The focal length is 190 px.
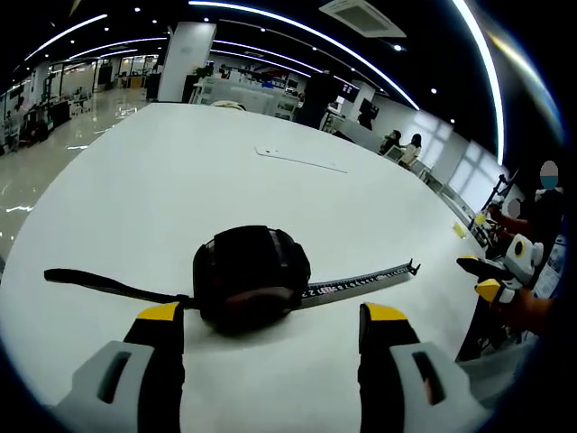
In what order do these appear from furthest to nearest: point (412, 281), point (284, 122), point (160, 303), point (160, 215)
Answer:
1. point (284, 122)
2. point (412, 281)
3. point (160, 215)
4. point (160, 303)

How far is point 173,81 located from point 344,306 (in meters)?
5.485

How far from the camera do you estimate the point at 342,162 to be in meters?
0.637

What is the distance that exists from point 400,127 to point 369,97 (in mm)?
1643

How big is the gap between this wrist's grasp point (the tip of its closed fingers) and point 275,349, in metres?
0.056

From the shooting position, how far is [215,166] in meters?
0.330

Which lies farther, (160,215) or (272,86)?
(272,86)

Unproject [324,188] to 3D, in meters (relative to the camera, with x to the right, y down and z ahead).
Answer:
(0.094, -0.071, 0.407)

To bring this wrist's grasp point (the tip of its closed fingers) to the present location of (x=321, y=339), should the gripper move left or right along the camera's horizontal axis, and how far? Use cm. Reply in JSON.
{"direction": "right", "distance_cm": 3.5}

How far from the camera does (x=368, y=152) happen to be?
1.155 meters

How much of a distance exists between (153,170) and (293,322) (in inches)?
11.98

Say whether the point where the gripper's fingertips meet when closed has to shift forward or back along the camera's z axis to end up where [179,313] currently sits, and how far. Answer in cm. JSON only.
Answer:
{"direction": "back", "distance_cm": 2.7}

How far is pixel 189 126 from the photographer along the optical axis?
1.531 ft

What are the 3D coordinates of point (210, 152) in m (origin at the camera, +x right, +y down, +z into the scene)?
(-0.150, -0.143, 0.366)

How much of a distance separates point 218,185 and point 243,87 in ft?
3.453

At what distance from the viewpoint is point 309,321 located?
6.52 inches

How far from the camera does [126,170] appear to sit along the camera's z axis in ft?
0.771

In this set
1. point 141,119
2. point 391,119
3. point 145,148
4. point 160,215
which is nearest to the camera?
point 160,215

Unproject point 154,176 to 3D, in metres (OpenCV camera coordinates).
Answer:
(-0.204, -0.071, 0.251)

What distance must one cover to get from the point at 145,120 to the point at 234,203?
0.505m

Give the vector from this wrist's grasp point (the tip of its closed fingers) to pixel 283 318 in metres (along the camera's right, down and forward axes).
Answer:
(-0.001, 0.034, 0.045)

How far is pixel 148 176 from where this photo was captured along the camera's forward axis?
0.804 ft

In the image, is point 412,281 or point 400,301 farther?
point 412,281

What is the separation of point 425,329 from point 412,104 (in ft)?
22.794

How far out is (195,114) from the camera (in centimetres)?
59.8

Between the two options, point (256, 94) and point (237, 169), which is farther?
point (256, 94)

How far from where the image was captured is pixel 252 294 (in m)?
0.107
